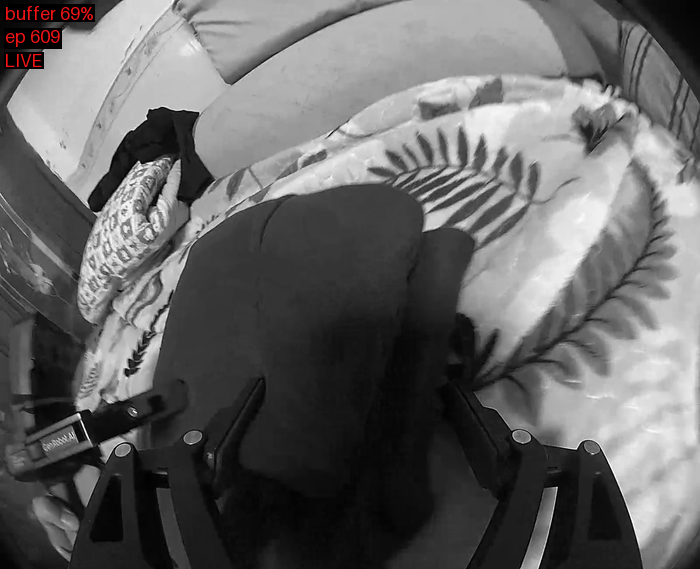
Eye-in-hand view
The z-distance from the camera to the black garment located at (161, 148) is 40.1 cm.
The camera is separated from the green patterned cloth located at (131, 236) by 36.3 cm.
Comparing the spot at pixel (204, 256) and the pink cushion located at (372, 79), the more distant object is the pink cushion located at (372, 79).
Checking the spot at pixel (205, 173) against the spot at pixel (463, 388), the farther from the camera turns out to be the spot at pixel (205, 173).
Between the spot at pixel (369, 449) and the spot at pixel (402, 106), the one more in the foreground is the spot at pixel (369, 449).
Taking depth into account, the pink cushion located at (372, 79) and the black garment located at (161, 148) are 46.9 cm apart.
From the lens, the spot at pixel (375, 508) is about 8.9 cm away.
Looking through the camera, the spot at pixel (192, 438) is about 6.9 cm away.
